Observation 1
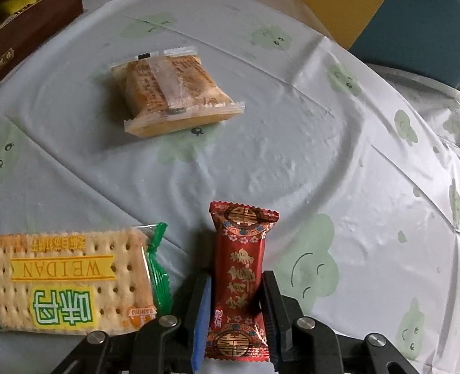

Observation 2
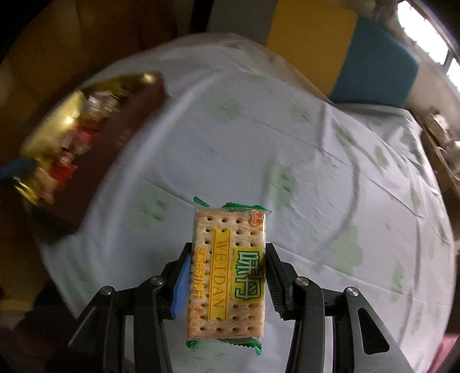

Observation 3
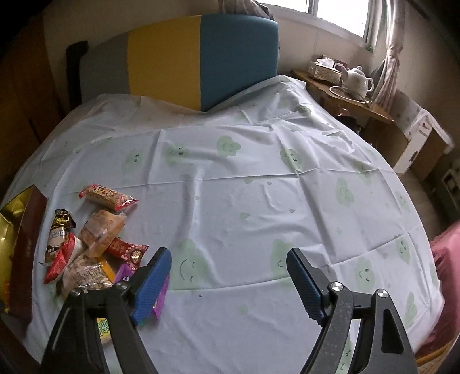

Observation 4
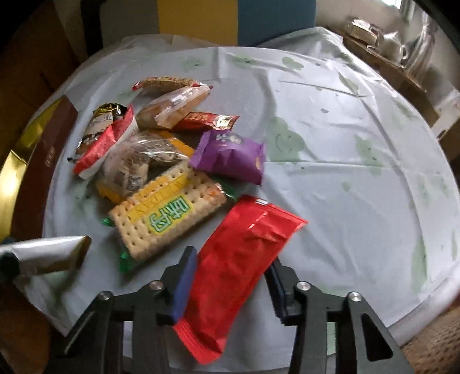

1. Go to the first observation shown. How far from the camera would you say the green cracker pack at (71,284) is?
approximately 8 centimeters
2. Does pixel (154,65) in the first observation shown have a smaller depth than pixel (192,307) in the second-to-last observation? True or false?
true
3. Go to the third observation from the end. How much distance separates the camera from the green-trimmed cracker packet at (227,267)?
approximately 10 centimeters
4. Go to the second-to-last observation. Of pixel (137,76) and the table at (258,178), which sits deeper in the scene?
pixel (137,76)
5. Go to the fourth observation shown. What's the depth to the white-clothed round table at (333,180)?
approximately 16 centimeters
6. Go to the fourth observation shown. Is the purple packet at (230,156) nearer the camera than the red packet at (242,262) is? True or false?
false
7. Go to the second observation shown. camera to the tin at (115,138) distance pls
approximately 19 centimeters
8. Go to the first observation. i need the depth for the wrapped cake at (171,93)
approximately 13 centimeters
